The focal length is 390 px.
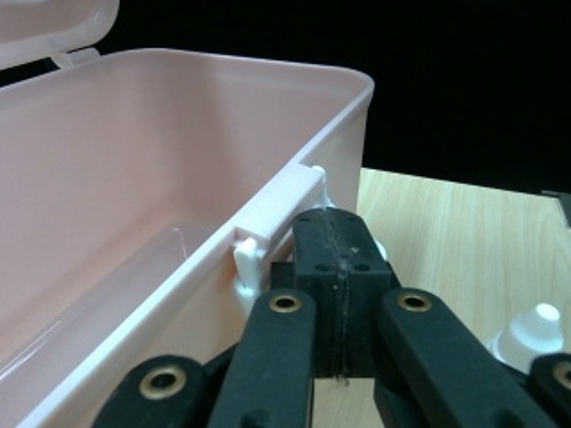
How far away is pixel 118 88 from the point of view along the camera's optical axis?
0.229 m

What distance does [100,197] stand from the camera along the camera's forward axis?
0.236m

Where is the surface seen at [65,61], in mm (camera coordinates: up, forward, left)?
(82, 208, 118)

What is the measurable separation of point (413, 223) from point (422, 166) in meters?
0.474

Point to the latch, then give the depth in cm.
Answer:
(273, 222), 8.1 cm

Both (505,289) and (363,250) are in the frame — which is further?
(505,289)

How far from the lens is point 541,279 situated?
0.790 ft

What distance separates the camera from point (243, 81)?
8.29 inches

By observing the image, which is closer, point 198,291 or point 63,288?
point 198,291

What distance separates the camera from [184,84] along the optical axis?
9.07 inches

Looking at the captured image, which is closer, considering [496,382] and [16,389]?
[496,382]

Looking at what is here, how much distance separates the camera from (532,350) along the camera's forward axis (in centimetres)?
12.1

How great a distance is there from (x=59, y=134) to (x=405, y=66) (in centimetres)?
58.4

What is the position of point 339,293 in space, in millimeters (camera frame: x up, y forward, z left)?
(-15, 73, -10)

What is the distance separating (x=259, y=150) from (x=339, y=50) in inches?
21.04

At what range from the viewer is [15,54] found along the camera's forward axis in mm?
187

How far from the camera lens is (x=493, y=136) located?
0.639m

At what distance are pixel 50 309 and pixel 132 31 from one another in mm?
848
